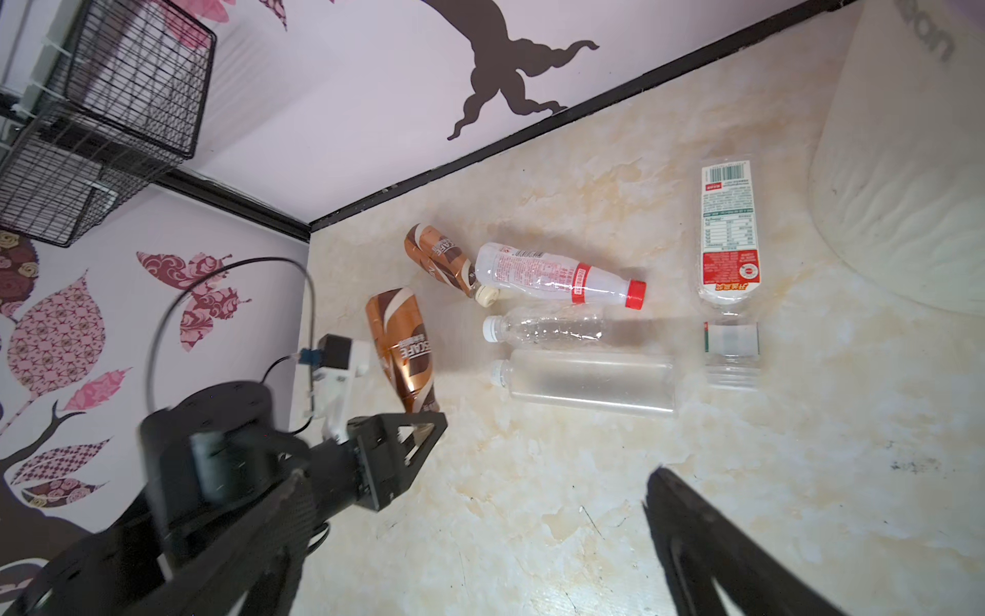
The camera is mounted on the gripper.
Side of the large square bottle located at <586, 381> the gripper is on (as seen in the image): left
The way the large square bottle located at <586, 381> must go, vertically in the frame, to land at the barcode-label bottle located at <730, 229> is up.
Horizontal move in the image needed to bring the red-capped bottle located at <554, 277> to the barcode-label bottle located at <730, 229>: right.
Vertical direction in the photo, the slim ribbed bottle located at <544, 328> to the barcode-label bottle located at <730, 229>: up.
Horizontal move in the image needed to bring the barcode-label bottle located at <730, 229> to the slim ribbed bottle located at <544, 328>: left.
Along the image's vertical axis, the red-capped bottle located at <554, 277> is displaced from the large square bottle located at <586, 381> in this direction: up.
